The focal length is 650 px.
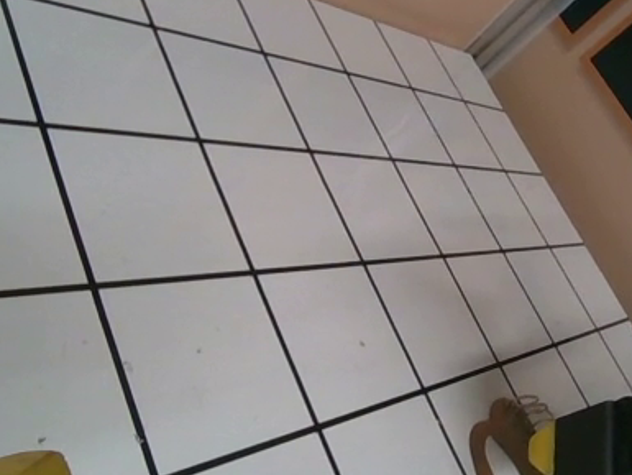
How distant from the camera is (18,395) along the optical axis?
0.928 feet

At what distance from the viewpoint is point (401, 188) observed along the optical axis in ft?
1.83

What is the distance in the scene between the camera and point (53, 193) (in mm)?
349

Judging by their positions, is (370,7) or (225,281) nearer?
(225,281)

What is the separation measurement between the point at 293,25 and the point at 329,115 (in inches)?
4.18

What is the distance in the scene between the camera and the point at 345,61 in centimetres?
62.5

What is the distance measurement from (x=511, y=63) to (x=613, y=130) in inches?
7.05

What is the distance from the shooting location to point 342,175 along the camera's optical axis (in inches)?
20.28

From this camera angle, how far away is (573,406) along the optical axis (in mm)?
534

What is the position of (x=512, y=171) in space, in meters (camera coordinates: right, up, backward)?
(0.227, 0.076, -0.729)

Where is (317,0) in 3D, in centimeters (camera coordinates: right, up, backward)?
(0.3, 24.5, -68.1)

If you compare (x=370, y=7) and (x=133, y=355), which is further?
(x=370, y=7)

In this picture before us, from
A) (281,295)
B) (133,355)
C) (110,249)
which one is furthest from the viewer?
(281,295)

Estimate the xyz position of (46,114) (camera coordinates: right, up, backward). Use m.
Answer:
(-0.147, 0.068, -0.375)

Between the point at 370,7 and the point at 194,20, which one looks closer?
the point at 194,20

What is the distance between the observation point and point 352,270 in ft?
1.50

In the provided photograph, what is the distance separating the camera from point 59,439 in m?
0.28

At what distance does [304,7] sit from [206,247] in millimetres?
338

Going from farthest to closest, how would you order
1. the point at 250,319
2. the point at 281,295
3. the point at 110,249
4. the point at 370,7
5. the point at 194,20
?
the point at 370,7 > the point at 194,20 > the point at 281,295 > the point at 250,319 > the point at 110,249

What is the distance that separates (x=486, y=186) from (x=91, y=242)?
436mm

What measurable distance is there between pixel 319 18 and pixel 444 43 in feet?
0.81

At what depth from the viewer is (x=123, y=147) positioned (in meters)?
0.40

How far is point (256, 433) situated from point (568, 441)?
7.36 inches
